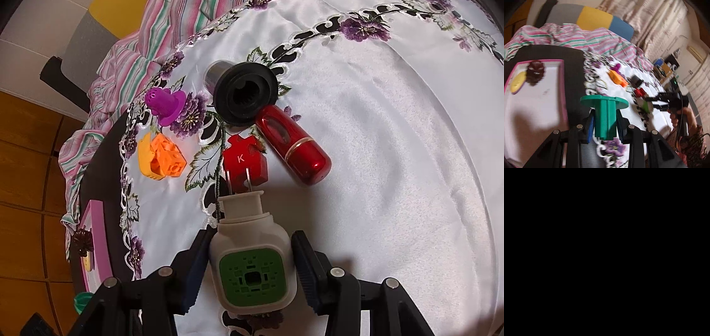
The pink box near (562, 82) and the point at (644, 135) sit about 7.6 inches from each other.
The point at (540, 115) sits 5.0 inches from the camera.
The segment joining the point at (538, 93) and the point at (570, 101) has a length of 3.7 inches.
The range from the camera to the pink box near (562, 82) is 6.8 inches.
From the viewpoint of this photo, the point at (538, 93) is 5.9 inches away.
When the point at (553, 48) and the point at (644, 135) are compared by camera distance, the farther is the point at (553, 48).
